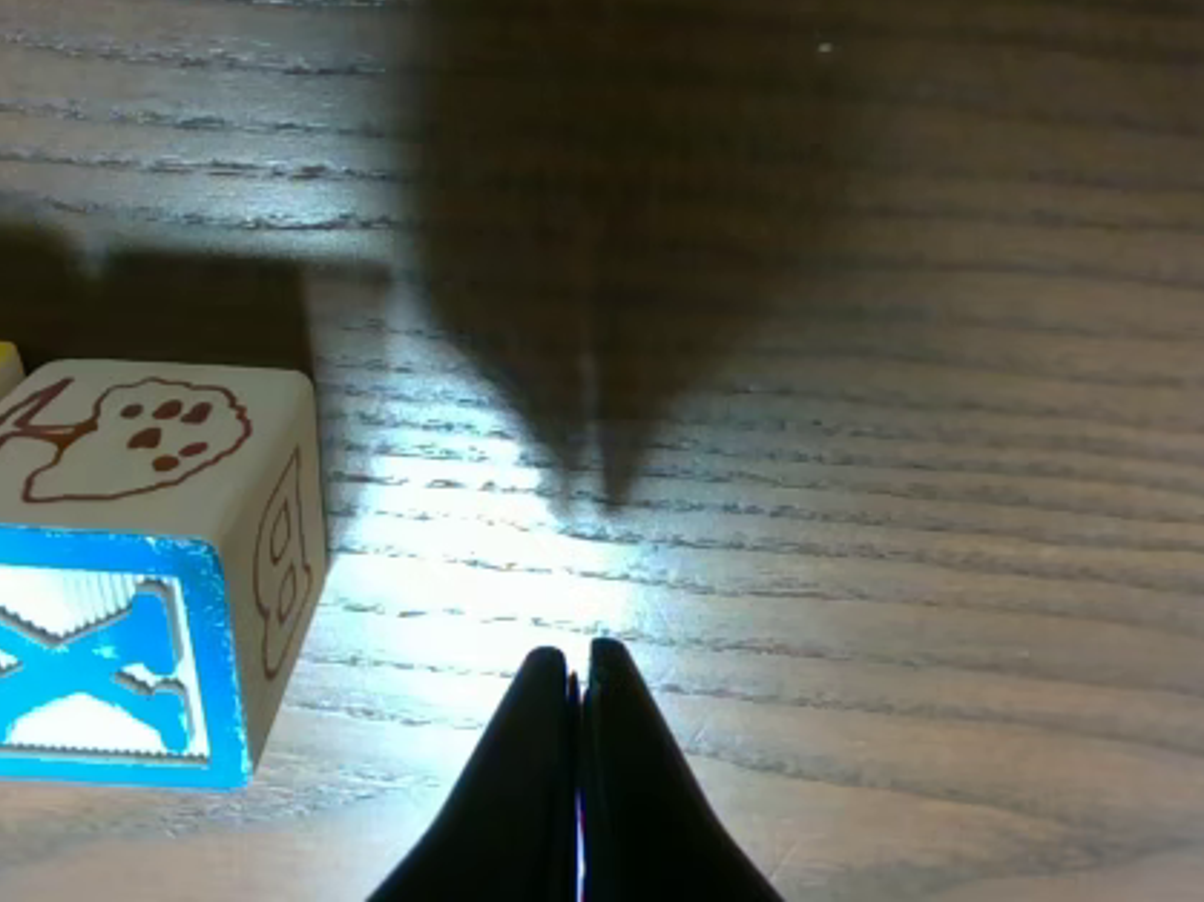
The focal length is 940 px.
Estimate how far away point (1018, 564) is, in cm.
11.1
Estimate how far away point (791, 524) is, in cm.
10.8
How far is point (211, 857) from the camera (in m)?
0.14
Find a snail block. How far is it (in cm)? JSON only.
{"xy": [93, 555], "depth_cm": 7.5}
